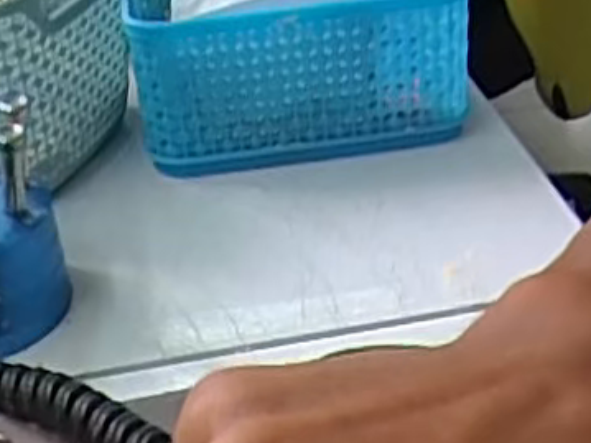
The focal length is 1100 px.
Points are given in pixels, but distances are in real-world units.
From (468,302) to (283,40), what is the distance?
0.119 metres

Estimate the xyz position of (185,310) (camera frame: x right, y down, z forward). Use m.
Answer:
(-0.035, 0.028, 0.351)

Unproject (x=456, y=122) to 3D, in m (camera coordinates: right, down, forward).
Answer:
(0.062, -0.038, 0.428)

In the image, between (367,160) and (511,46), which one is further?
(511,46)

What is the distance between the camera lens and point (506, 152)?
0.425 metres

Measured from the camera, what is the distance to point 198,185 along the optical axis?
421 millimetres

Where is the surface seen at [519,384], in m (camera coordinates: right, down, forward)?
(0.038, 0.027, 0.187)

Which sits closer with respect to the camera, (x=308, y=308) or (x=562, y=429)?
(x=562, y=429)

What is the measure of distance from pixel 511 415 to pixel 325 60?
0.803ft

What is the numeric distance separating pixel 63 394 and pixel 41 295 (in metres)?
0.056

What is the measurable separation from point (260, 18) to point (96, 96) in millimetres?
78

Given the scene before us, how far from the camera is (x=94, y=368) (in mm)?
332

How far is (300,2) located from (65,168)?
109 millimetres

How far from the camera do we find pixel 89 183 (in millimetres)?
423

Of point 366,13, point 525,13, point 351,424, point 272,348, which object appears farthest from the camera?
point 525,13

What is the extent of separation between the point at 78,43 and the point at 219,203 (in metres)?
0.079

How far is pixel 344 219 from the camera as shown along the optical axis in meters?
0.388

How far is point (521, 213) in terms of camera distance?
384 millimetres

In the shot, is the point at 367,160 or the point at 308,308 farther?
the point at 367,160

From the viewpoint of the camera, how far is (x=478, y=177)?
41.1cm

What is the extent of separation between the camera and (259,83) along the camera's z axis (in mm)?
406

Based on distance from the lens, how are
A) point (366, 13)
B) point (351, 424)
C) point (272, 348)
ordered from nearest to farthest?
point (351, 424), point (272, 348), point (366, 13)

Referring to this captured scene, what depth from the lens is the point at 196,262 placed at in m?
0.375
